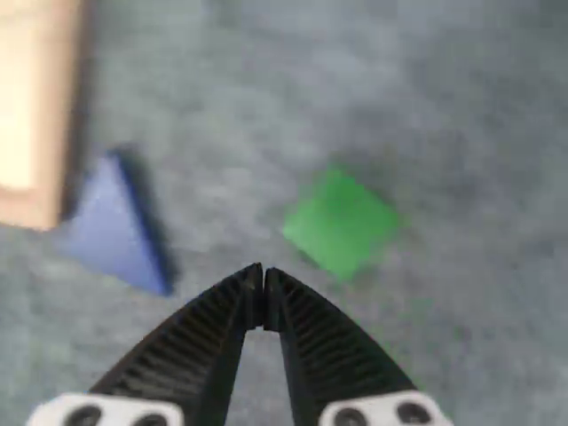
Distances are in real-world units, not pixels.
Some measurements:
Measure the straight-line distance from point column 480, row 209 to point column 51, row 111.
17.4 cm
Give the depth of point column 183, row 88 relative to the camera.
15.4 cm
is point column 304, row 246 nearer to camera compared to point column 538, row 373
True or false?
True
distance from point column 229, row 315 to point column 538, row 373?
18.2 cm
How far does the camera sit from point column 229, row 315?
10.5 cm
